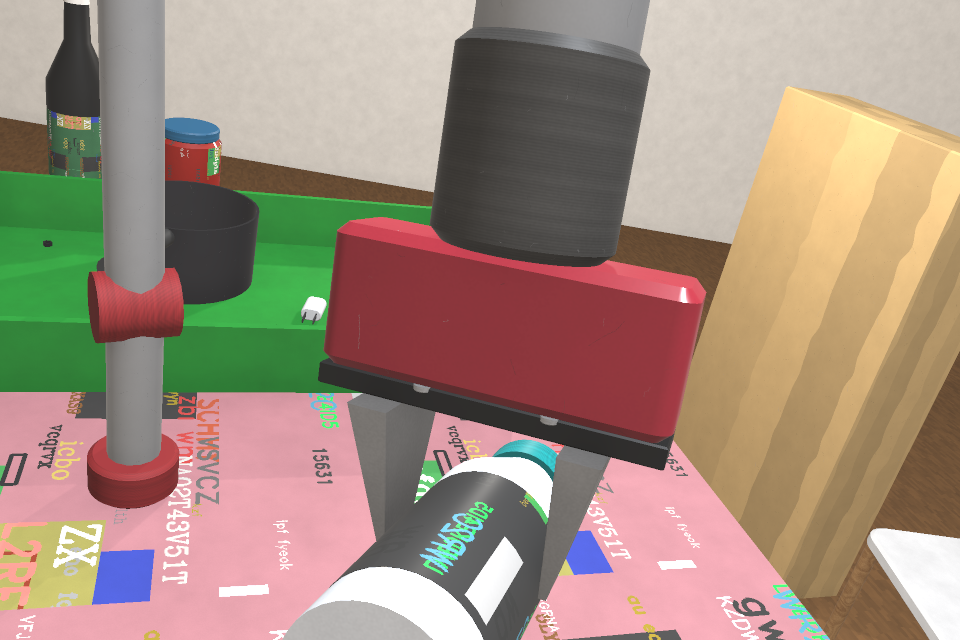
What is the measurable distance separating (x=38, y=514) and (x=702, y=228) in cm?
445.8

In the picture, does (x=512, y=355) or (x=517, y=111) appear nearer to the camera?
(x=517, y=111)

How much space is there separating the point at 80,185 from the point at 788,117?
1.708 metres

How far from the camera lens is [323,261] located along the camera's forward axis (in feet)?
3.812

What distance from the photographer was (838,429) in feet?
6.244

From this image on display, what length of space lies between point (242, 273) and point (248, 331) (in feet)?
0.732

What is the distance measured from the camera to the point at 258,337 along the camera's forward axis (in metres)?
0.815

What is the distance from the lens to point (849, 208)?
190.1cm

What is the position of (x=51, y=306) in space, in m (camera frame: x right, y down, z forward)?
(-0.474, -0.015, 0.913)

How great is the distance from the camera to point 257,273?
3.565 feet

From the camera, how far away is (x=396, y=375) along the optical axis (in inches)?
8.36

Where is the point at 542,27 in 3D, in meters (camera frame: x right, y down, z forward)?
(0.014, -0.063, 0.179)

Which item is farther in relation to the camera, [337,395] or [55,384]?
[337,395]

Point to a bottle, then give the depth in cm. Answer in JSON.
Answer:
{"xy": [450, 559], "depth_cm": 18.6}

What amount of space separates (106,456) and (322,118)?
12.965ft

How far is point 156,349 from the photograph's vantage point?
62.4 centimetres

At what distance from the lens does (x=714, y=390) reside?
7.756 ft

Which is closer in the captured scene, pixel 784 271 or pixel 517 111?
pixel 517 111
